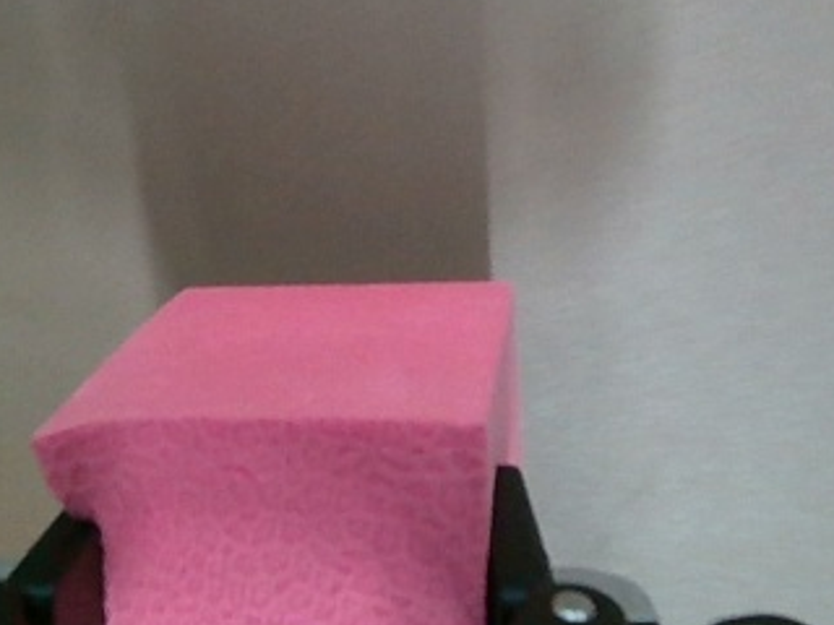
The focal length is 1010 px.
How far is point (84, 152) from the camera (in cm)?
21.2
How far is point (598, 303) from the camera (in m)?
0.205
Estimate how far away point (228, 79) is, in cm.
20.5
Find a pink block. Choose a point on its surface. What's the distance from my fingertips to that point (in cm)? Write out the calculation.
Where the fingertips would meet: at (306, 549), depth ~ 16.4 cm
Pink block: at (277, 457), depth ~ 12.1 cm
Ahead = object depth - fingertip depth = 12.1 - 16.4 = -4.3 cm
Right of the fingertips ~ -0.1 cm
Down from the fingertips ~ -2.8 cm
Straight-line distance = sqrt(ahead**2 + right**2 + down**2) = sqrt((-4.3)**2 + (-0.1)**2 + (-2.8)**2) = 5.1 cm
